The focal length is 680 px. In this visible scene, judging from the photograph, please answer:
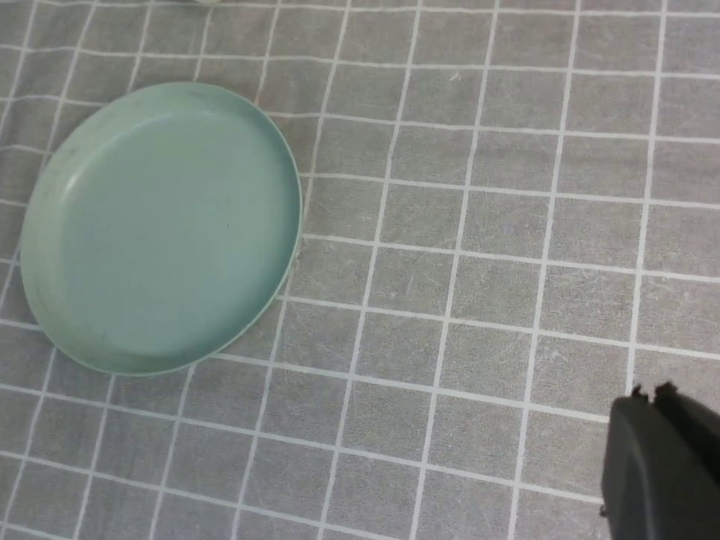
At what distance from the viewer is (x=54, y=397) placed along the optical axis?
0.42 meters

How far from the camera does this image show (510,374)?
1.198 feet

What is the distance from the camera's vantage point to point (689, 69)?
1.280 feet

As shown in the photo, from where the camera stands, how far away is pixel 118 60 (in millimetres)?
492

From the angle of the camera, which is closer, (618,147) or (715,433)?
(715,433)

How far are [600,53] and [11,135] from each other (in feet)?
1.31

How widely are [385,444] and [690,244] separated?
19.6cm

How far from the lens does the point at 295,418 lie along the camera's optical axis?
1.264 feet

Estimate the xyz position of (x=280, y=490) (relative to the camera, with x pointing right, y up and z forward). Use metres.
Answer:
(-0.043, -0.121, 0.374)

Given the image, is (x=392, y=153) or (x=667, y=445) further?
(x=392, y=153)

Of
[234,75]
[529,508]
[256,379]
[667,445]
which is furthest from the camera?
[234,75]

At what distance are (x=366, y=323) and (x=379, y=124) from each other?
130 mm

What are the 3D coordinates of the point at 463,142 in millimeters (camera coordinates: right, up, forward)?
(63, 78, 415)

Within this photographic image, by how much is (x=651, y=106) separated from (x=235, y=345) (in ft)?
0.92

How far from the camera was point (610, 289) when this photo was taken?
0.36 m

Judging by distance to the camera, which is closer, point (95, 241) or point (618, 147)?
point (618, 147)

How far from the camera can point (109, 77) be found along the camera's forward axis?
0.49 metres

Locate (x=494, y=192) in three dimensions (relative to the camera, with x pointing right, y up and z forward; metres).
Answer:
(0.079, 0.046, 0.400)

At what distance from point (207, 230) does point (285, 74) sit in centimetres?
12.3

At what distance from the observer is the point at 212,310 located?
409 mm

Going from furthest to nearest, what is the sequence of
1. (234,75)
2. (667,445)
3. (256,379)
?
(234,75)
(256,379)
(667,445)

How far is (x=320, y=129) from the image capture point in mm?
444

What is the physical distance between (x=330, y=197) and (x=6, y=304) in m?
0.22
